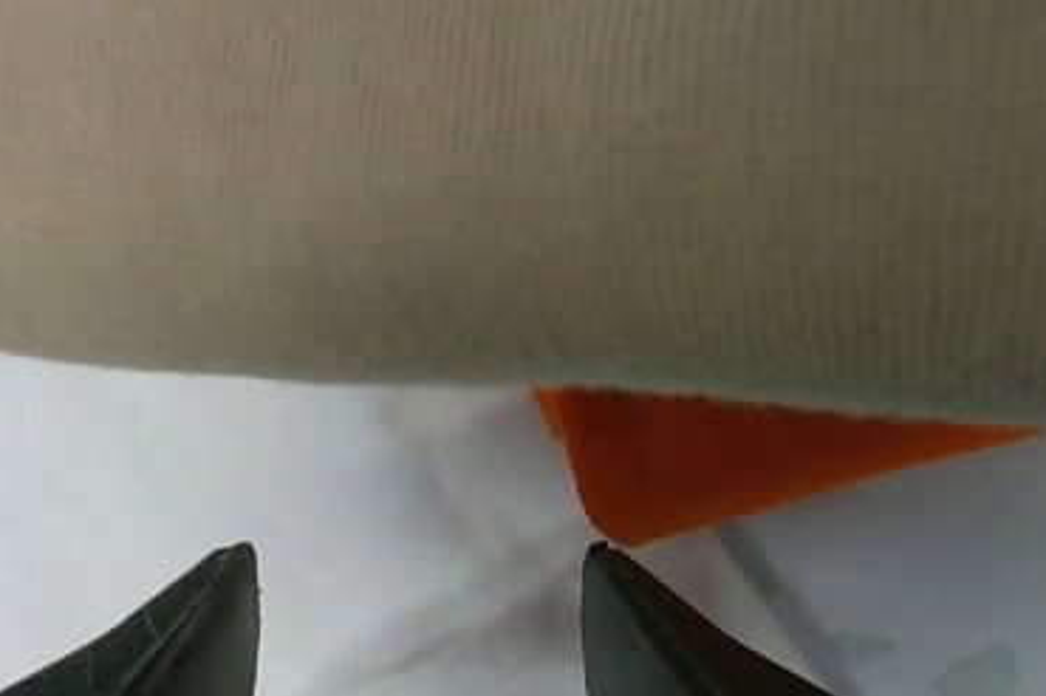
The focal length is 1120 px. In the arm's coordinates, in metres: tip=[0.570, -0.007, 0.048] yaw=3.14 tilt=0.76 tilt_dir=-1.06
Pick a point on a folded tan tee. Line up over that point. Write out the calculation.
Folded tan tee: at (490, 29)
Going straight down, the gripper lands at: (496, 518)
Offset right in the picture: about 0.040 m
Offset up in the picture: about 0.059 m
Picture right, in the arm's axes = (cos(yaw), sin(yaw)) = (cos(3.14), sin(3.14)) = (-1.000, 0.002)
Picture up, in the arm's axes = (-sin(yaw), cos(yaw)) = (-0.002, -1.000)
Move = offset right * picture right + offset up * picture up = 0.040 * (-1.000, 0.002) + 0.059 * (-0.002, -1.000) = (-0.040, -0.059) m
Goal = tip + move = (0.570, -0.007) + (-0.040, -0.059) = (0.530, -0.066) m
Length of the move = sqrt((-0.040)^2 + (-0.059)^2) = 0.071 m
Lined up before moving (within 0.02 m)? 0.071 >= 0.02, so no
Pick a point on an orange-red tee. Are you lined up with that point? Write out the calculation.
Orange-red tee: at (744, 456)
Going straight down, the gripper lands at: (496, 518)
Offset right in the picture: about 0.040 m
Offset up in the picture: about 0.019 m
Picture right, in the arm's axes = (cos(yaw), sin(yaw)) = (cos(3.14), sin(3.14)) = (-1.000, 0.002)
Picture up, in the arm's axes = (-sin(yaw), cos(yaw)) = (-0.002, -1.000)
Move = offset right * picture right + offset up * picture up = 0.040 * (-1.000, 0.002) + 0.019 * (-0.002, -1.000) = (-0.040, -0.019) m
Goal = tip + move = (0.570, -0.007) + (-0.040, -0.019) = (0.530, -0.026) m
Length of the move = sqrt((-0.040)^2 + (-0.019)^2) = 0.044 m
Lined up (within 0.02 m)? 0.044 >= 0.02, so no
